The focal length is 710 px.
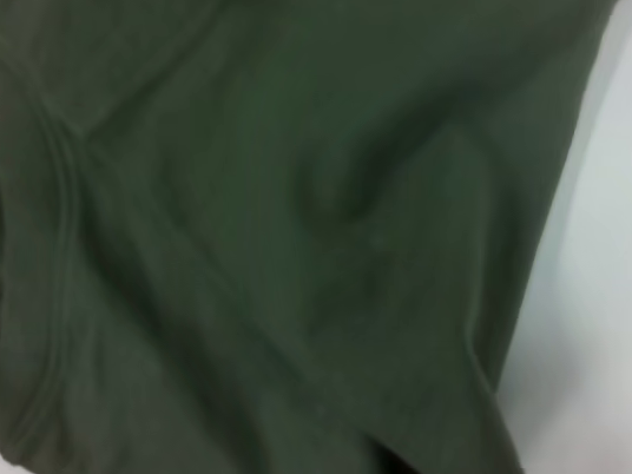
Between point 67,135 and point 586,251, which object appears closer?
point 586,251

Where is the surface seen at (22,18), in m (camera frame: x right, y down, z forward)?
(-0.102, -0.076, 0.250)

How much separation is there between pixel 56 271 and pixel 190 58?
0.084 metres

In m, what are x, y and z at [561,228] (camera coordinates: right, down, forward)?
(0.070, -0.003, 0.203)

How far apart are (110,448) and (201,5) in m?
0.146

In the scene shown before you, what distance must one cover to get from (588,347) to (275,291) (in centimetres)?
9.1

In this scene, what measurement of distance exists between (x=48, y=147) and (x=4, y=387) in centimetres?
8.2

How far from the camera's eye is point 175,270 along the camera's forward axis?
23.0cm

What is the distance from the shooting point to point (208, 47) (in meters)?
0.232

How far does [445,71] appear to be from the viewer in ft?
0.685

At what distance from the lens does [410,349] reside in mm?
208

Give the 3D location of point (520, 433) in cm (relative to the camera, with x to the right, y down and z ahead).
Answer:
(5.8, 5.5, 20.4)

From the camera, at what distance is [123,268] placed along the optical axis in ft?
0.770

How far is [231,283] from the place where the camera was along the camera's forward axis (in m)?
0.224

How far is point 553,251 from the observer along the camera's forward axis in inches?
8.01

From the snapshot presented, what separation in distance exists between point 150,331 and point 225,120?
0.236ft

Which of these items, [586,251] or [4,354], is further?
[4,354]

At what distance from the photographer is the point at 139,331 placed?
23.1cm

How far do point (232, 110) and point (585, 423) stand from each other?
14.0 centimetres

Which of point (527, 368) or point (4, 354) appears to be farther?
point (4, 354)

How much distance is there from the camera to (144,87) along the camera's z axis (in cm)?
23.6
